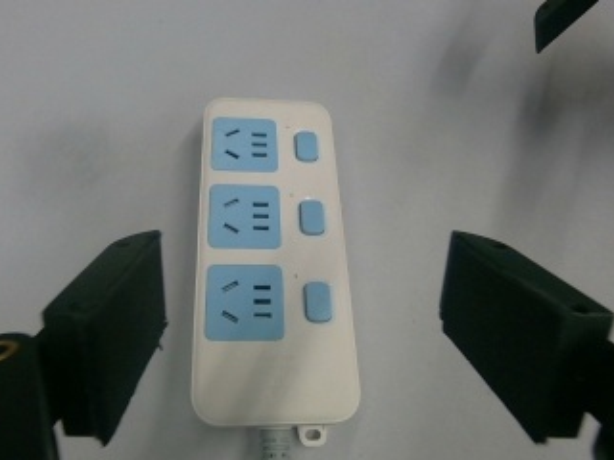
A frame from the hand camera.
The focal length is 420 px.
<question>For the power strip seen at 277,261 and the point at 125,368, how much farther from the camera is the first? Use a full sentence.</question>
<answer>The camera's distance to the power strip seen at 277,261 is greater than its distance to the point at 125,368 by 115 millimeters.</answer>
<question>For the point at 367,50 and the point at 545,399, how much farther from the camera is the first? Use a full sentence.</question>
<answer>The camera's distance to the point at 367,50 is greater than its distance to the point at 545,399 by 225 millimeters.</answer>
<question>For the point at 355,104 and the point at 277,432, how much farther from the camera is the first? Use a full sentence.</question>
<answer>The camera's distance to the point at 355,104 is greater than its distance to the point at 277,432 by 108 millimeters.</answer>
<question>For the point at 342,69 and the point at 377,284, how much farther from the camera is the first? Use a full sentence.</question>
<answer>The camera's distance to the point at 342,69 is greater than its distance to the point at 377,284 by 61 millimeters.</answer>
